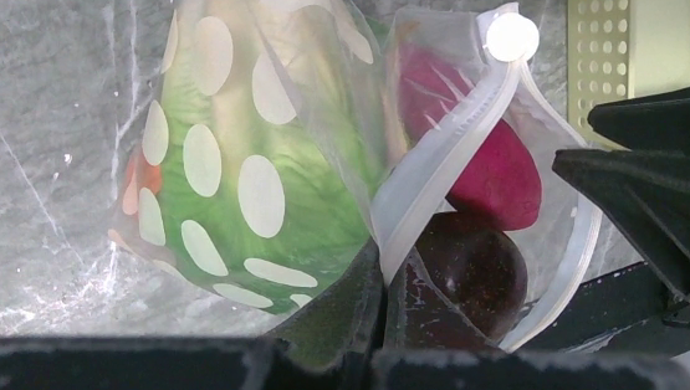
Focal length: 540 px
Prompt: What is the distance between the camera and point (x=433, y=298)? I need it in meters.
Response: 0.097 meters

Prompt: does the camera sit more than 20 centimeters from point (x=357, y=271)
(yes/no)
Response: No

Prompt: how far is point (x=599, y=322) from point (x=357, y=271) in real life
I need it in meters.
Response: 0.467 meters

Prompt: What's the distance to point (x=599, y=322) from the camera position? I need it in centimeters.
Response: 49.6 centimeters

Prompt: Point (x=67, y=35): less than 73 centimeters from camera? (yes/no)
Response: Yes

